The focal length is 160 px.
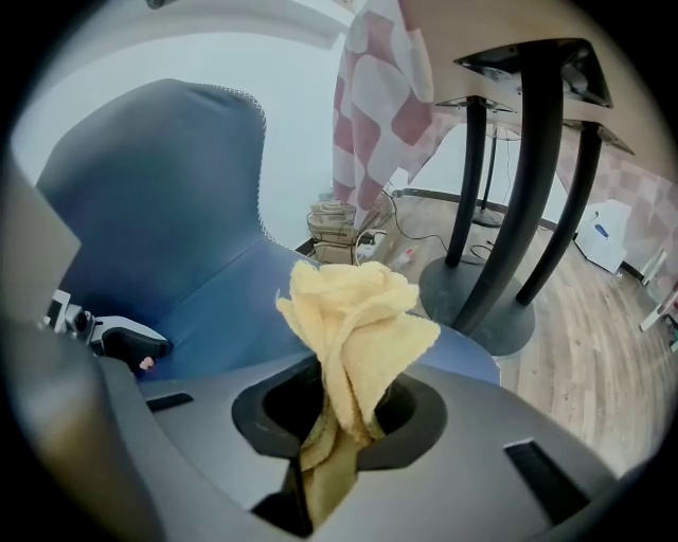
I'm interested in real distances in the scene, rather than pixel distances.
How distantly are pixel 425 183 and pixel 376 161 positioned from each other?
64.50 inches

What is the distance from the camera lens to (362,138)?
0.651ft

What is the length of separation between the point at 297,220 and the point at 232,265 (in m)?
0.697

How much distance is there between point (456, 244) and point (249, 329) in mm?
857

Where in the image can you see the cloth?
(355, 318)

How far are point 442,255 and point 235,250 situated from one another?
0.960m

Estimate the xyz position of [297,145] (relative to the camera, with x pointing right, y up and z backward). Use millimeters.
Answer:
(-248, 682, -733)

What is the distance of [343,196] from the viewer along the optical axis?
38.2cm

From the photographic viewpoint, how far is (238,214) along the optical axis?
9.36 inches

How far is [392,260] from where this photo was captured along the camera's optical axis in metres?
0.856

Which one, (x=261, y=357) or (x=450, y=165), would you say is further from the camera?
(x=450, y=165)

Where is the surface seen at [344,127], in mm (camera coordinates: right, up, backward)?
(5, 284, -257)

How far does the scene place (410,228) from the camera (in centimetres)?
107.7

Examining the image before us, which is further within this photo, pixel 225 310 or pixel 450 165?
pixel 450 165

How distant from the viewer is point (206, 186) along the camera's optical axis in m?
0.176

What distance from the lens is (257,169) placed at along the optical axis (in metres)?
0.222

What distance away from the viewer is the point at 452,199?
4.365ft

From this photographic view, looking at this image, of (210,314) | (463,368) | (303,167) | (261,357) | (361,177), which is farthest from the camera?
(303,167)
